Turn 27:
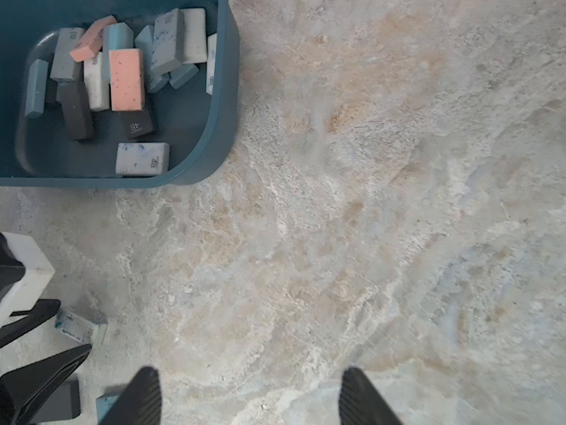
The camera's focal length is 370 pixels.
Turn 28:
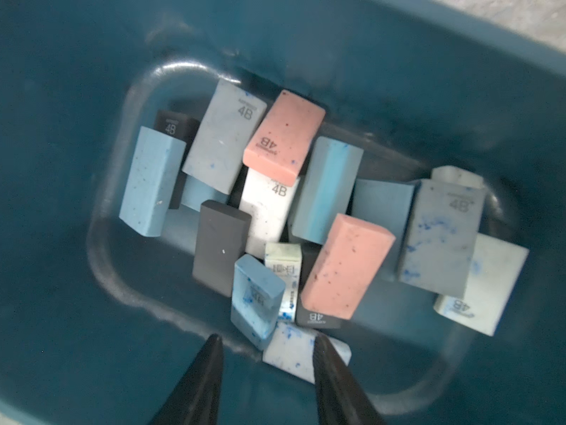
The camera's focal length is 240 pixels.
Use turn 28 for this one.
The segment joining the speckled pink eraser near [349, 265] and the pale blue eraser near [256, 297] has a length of 44 millimeters.
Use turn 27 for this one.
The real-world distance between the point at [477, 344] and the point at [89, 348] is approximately 269 millimeters.
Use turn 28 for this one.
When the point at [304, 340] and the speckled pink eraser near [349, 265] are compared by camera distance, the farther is the point at [304, 340].
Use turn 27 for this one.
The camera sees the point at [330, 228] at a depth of 263 millimeters.
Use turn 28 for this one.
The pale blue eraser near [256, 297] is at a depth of 110 millimeters.
